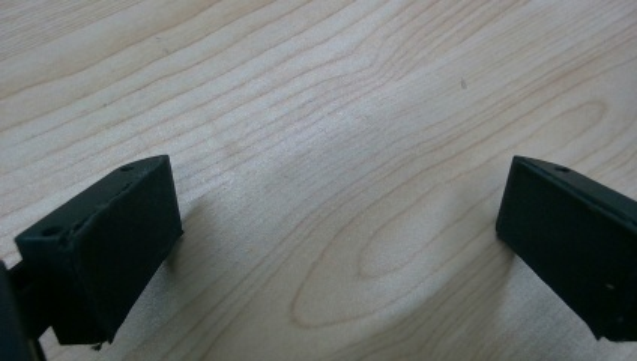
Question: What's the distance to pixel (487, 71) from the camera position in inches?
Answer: around 4.7 inches

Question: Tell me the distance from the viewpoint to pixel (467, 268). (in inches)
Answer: around 3.7 inches

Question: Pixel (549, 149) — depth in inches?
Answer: around 4.3 inches

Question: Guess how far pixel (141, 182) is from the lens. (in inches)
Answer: around 2.8 inches

